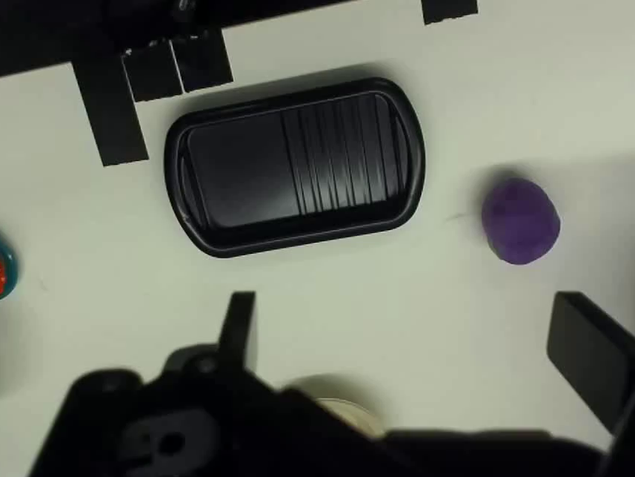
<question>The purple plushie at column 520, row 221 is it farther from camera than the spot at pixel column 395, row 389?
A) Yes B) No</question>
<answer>B</answer>
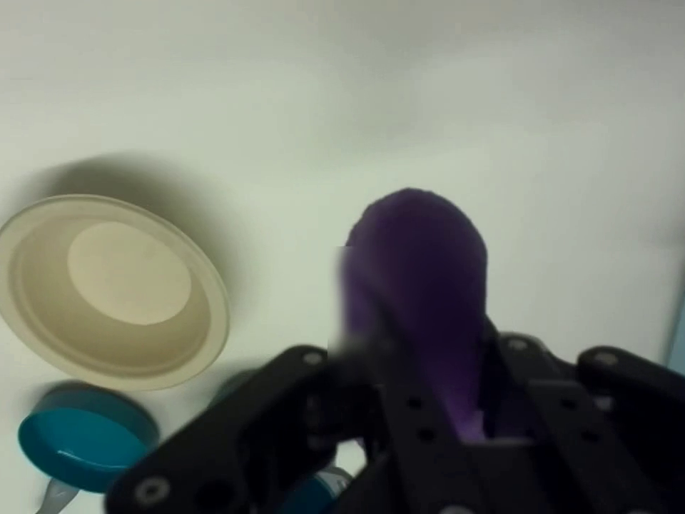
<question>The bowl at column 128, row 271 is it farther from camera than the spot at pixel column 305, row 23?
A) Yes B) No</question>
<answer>A</answer>
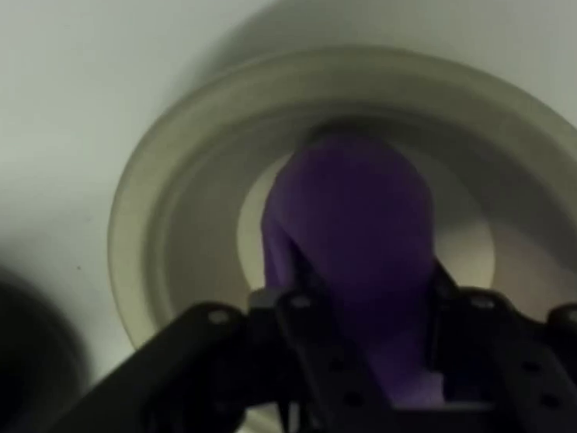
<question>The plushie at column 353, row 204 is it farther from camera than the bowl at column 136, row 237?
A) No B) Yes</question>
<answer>A</answer>
